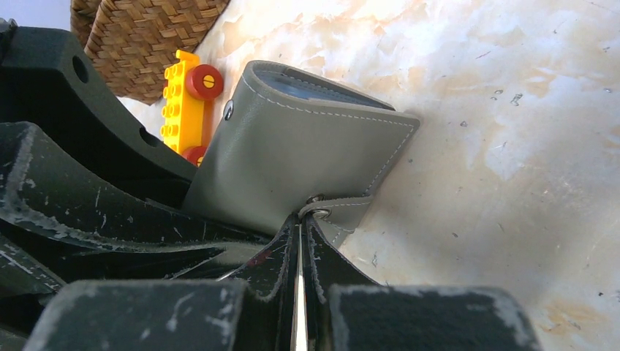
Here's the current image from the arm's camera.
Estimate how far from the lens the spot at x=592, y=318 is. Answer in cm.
9.4 cm

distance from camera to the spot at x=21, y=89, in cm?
8.2 cm

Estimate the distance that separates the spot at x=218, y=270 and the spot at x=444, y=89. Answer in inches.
5.0 in

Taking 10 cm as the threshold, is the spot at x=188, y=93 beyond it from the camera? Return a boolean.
True

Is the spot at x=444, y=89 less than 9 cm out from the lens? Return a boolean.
False

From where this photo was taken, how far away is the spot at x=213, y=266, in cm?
14.0 cm

